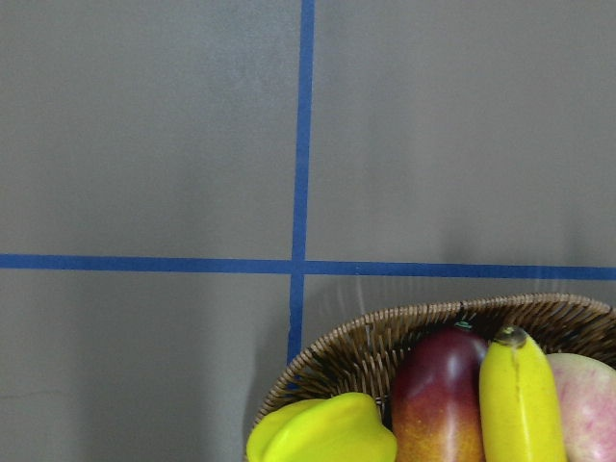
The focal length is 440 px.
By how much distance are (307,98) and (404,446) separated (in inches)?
9.41

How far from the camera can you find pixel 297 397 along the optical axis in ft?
0.925

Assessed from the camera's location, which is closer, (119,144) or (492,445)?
(492,445)

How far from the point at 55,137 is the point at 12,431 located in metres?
0.205

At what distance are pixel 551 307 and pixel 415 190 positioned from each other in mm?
123

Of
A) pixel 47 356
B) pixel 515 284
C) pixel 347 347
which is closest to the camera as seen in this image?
pixel 347 347

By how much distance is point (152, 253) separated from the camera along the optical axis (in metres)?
0.314

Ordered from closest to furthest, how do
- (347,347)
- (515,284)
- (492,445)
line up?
(492,445) → (347,347) → (515,284)

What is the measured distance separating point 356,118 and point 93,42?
19.6cm

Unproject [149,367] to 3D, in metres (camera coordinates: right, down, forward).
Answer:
(-0.111, 0.097, 0.312)

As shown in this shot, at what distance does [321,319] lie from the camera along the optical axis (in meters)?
0.325

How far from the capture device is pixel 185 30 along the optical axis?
0.321 m

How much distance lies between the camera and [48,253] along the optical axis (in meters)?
0.307

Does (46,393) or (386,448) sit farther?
(46,393)

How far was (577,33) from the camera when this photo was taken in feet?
1.154

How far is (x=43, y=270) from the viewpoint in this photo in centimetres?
30.7

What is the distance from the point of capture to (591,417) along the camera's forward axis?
250mm

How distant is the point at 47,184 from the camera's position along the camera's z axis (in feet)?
1.011

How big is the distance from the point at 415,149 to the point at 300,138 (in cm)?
8.7

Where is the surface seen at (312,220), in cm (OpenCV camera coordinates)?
(0.3, -0.6, 32.6)

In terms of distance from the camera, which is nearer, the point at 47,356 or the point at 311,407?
the point at 311,407

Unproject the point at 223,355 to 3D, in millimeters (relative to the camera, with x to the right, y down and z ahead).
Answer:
(-60, 90, 317)

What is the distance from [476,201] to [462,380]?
0.477 ft
